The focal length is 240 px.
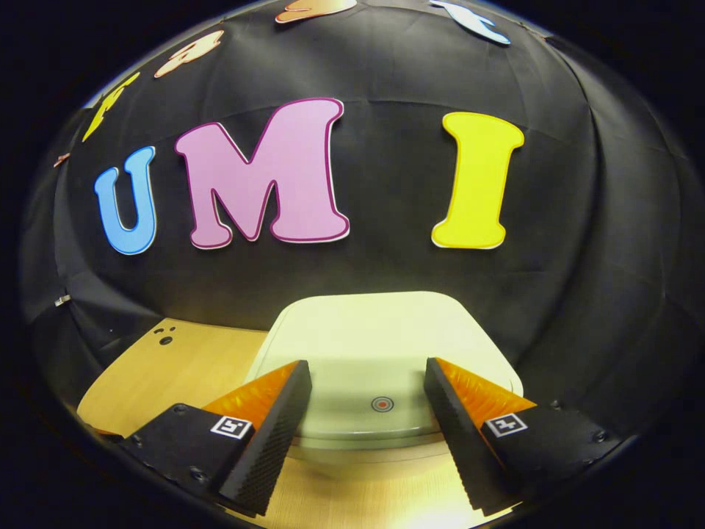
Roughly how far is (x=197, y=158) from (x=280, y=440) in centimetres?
50.8

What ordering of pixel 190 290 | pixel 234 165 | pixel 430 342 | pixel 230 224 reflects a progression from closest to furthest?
1. pixel 430 342
2. pixel 234 165
3. pixel 230 224
4. pixel 190 290

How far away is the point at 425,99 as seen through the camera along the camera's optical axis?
287 mm

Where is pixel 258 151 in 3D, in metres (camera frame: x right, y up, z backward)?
(-0.169, 0.226, -0.348)

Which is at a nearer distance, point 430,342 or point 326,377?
point 326,377

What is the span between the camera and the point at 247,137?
1.094ft

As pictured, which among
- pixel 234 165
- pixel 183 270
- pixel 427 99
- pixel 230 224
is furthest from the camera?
pixel 183 270

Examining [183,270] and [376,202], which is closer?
[376,202]

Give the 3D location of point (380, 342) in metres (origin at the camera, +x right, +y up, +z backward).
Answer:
(0.023, -0.075, -0.191)

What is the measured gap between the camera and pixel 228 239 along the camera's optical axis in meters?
0.438

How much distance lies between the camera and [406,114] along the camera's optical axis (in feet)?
1.006

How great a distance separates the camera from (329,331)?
212mm

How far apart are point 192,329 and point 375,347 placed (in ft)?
2.522

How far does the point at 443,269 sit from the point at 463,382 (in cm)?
37.3

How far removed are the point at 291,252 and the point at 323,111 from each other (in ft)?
1.002

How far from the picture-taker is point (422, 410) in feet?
0.383

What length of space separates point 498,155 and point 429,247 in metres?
0.242

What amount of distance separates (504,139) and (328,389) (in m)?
0.477

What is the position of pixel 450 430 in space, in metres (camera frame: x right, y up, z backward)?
(0.044, -0.087, -0.075)

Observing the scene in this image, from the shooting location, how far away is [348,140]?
0.339 metres

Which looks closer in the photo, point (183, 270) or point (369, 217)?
point (369, 217)

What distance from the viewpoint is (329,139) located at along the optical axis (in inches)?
13.33

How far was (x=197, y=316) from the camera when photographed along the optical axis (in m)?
0.628
